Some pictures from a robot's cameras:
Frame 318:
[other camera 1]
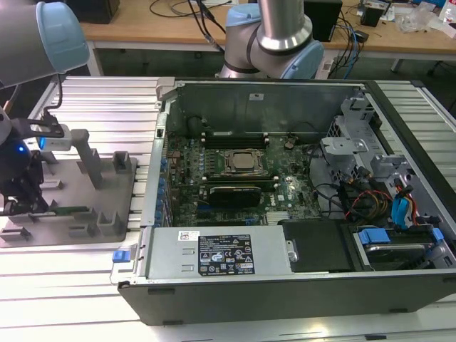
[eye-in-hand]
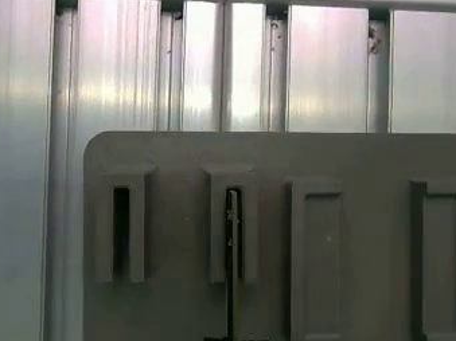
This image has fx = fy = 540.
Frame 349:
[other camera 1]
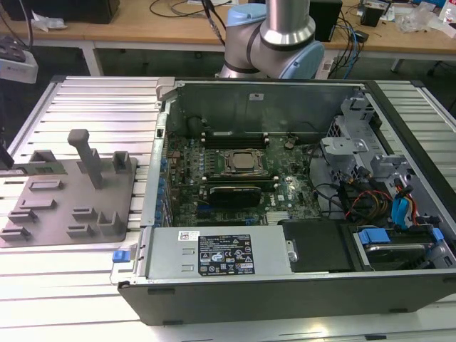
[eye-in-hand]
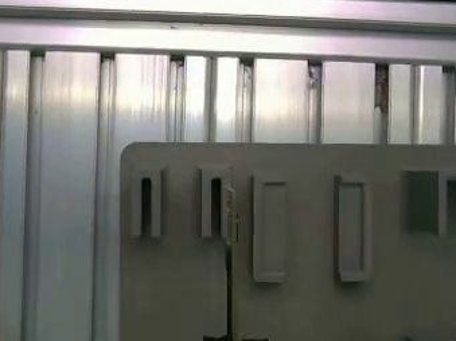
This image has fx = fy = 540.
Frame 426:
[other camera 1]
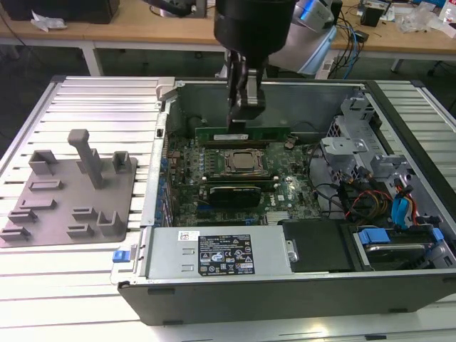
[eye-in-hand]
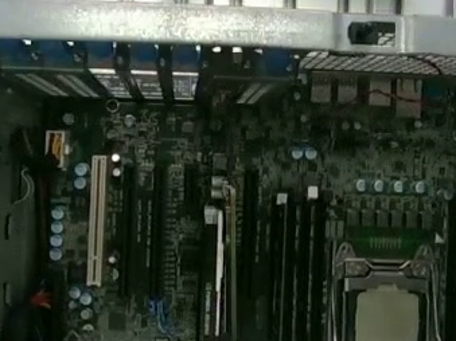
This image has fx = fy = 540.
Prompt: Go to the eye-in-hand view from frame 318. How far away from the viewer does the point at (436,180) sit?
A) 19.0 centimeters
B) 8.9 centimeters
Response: A

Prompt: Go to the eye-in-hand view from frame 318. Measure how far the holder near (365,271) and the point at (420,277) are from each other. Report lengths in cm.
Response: 1.9 centimeters

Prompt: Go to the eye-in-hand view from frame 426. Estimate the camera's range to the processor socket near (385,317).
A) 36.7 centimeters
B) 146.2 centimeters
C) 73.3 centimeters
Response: A

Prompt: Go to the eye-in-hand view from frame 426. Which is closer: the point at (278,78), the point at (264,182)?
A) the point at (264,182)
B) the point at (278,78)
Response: B

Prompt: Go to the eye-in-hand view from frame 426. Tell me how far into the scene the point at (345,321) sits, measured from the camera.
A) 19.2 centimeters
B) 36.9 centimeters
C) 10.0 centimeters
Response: B

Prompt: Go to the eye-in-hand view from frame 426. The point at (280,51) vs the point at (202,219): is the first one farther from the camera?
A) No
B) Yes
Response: A

